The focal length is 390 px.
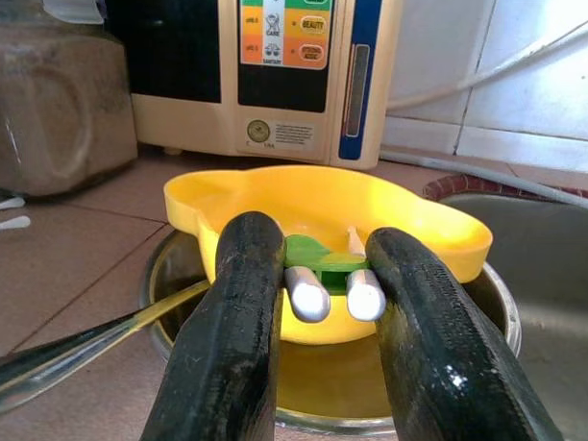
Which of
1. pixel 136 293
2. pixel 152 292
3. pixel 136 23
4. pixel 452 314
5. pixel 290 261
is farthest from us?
pixel 136 23

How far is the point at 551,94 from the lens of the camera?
1.358 feet

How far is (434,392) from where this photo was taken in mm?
59

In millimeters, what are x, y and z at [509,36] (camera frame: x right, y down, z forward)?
(227, -193, 398)

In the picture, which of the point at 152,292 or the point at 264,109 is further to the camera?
the point at 264,109

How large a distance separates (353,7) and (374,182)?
143 millimetres

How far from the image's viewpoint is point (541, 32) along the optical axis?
391 mm

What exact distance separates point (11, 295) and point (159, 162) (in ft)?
0.619

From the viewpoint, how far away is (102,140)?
0.976 feet

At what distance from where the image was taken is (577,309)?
41.4 centimetres

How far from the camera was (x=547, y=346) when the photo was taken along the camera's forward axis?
405 mm

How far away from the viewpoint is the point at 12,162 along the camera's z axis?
0.855 ft

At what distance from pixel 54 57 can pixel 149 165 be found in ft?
0.396

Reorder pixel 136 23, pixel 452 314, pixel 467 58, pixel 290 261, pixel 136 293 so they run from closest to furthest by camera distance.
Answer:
pixel 452 314 → pixel 290 261 → pixel 136 293 → pixel 136 23 → pixel 467 58

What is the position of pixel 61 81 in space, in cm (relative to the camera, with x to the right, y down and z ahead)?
(-15.4, -9.2, 25.6)

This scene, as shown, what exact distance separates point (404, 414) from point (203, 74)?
303mm

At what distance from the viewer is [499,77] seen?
417 millimetres

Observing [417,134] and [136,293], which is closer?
[136,293]

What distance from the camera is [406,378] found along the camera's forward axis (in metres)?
0.068

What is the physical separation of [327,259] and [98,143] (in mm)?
260

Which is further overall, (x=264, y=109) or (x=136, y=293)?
(x=264, y=109)

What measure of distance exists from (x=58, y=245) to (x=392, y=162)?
31.7cm

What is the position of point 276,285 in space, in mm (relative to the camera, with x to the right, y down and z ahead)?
(-3, 13, 75)
